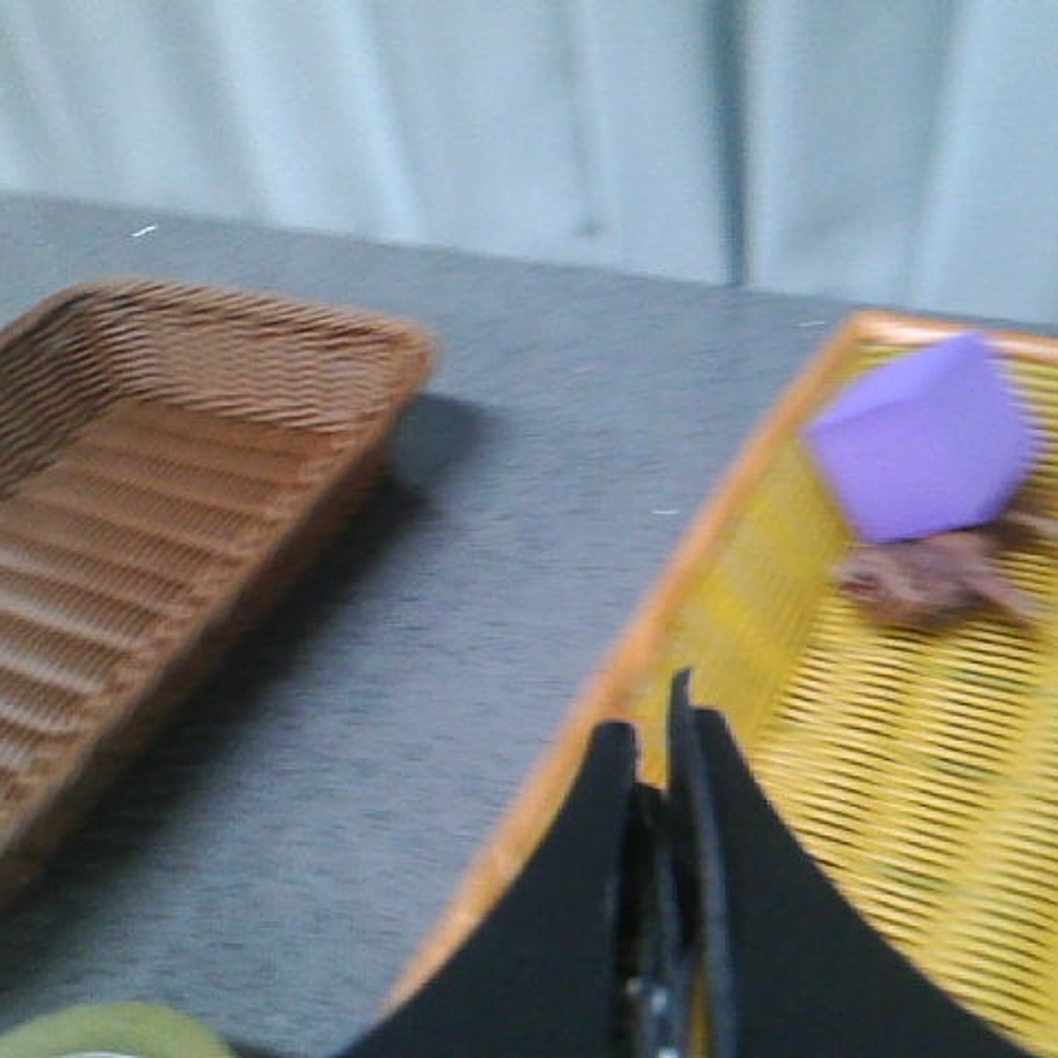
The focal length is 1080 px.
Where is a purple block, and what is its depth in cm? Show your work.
Pixel: (924, 450)
Opposite edges: (834, 493), (1020, 400)
Apparent span = √((1020 - 834)² + (493 - 400)²) = 208 px
Real span ≈ 8.4 cm
Distance from the camera = focal length · real span / apparent span = 1080 · 8.4 / 208 = 43.6 cm
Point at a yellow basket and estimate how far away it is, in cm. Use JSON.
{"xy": [1017, 794], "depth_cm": 38.7}
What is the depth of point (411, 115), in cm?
65.5
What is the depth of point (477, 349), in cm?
64.1
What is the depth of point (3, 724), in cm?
44.7
